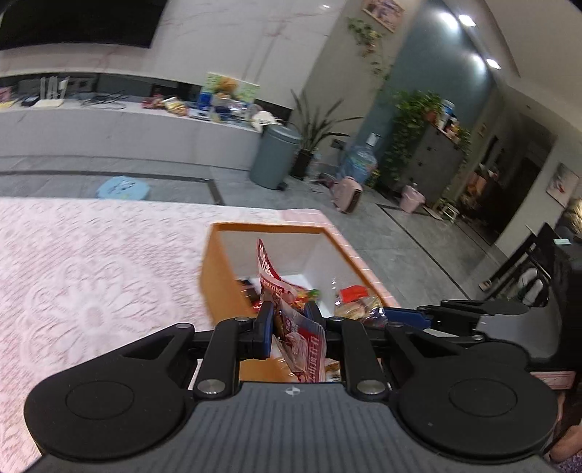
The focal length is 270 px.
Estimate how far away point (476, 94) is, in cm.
261.5
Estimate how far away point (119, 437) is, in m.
0.04
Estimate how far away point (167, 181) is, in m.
1.34
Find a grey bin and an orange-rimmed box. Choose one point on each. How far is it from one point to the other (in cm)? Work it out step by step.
Grey bin: pixel (279, 145), depth ≈ 158.8 cm
Orange-rimmed box: pixel (308, 257), depth ≈ 50.4 cm
Offset across the image ≈ 63.0 cm
Depth offset = 158.8 - 50.4 = 108.4 cm
Total distance = sqrt(offset across the image^2 + depth offset^2) = sqrt(63.0^2 + 108.4^2) = 125.4 cm
